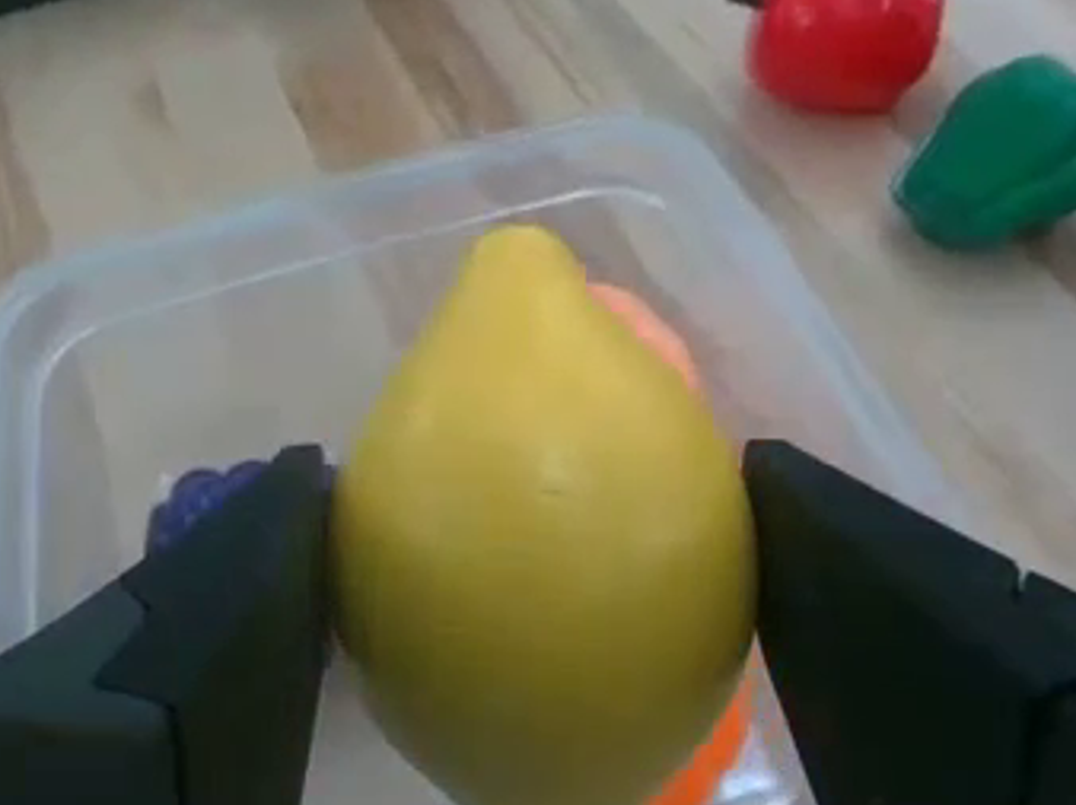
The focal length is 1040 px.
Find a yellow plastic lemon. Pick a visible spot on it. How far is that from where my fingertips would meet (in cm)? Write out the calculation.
Where the fingertips would meet: pixel (540, 481), depth ~ 10.9 cm
Yellow plastic lemon: pixel (542, 510), depth ~ 8.7 cm
Ahead = object depth - fingertip depth = 8.7 - 10.9 = -2.2 cm
Right of the fingertips ~ -0.2 cm
Down from the fingertips ~ -0.1 cm
Total distance = sqrt(ahead**2 + right**2 + down**2) = sqrt((-2.2)**2 + (-0.2)**2 + (-0.1)**2) = 2.2 cm
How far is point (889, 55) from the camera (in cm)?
31.1
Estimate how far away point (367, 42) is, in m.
0.397
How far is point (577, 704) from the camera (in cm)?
8.6
